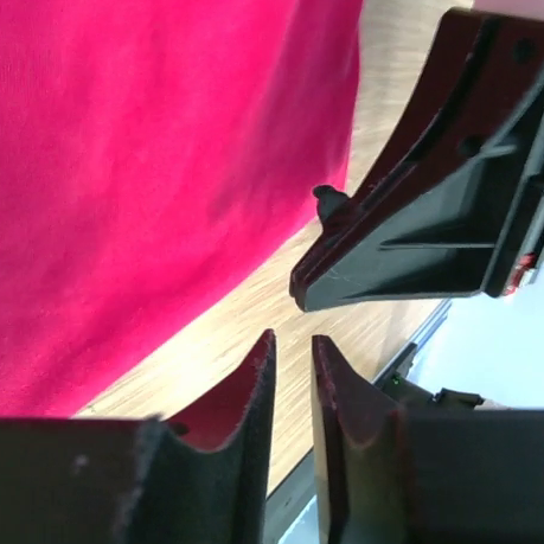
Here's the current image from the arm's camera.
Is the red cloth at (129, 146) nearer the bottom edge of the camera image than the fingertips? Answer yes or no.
No.

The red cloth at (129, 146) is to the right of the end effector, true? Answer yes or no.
No

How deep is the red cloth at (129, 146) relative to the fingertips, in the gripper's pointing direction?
Approximately 0.043 m.

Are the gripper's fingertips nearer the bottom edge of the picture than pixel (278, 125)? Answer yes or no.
Yes.

